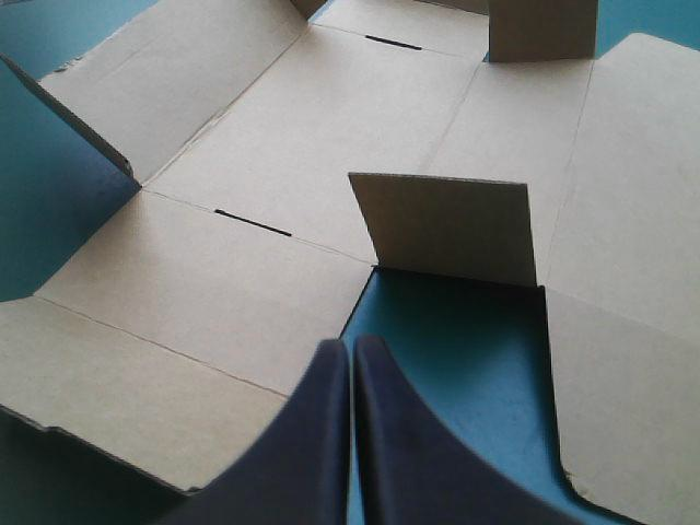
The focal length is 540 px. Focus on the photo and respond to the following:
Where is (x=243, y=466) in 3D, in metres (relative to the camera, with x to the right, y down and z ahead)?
(-0.013, 0.031, 0.072)

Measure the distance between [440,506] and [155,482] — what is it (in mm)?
233

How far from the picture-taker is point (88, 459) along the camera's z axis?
260 mm

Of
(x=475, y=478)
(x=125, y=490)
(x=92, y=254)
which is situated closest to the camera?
(x=475, y=478)

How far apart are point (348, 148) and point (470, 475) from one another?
37.6cm

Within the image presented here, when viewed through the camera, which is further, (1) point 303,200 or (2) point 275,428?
(1) point 303,200

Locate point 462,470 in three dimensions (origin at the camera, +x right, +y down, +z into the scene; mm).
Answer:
(15, 30, 68)

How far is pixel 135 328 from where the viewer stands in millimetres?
312

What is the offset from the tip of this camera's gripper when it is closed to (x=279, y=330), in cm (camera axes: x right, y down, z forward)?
(-4.0, 2.4, 19.4)

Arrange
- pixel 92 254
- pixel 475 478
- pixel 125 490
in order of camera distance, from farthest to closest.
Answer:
pixel 92 254 > pixel 125 490 > pixel 475 478

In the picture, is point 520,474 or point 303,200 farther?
point 303,200

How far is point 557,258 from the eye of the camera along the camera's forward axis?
35.5cm

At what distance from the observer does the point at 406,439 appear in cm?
7.7

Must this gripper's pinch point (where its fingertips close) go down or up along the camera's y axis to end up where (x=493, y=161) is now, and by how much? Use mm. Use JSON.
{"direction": "up", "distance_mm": 90}

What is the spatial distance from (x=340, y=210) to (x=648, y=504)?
24.1 cm

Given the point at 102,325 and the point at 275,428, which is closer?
the point at 275,428

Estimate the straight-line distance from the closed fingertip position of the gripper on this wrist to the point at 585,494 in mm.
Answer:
191

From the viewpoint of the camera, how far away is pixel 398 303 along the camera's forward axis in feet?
1.059

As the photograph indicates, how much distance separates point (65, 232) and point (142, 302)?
0.277 ft

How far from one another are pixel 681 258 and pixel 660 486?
0.525 ft

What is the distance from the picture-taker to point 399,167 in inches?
16.31

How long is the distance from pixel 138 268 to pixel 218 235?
54 millimetres

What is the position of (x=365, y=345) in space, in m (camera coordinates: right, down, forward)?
(0.004, 0.023, 0.114)

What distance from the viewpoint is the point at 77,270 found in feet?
1.115

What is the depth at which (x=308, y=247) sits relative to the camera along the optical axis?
0.359 metres

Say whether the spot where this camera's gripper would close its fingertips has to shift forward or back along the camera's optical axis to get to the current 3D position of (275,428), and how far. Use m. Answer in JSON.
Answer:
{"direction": "back", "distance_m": 0.038}

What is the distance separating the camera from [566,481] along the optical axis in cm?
25.4
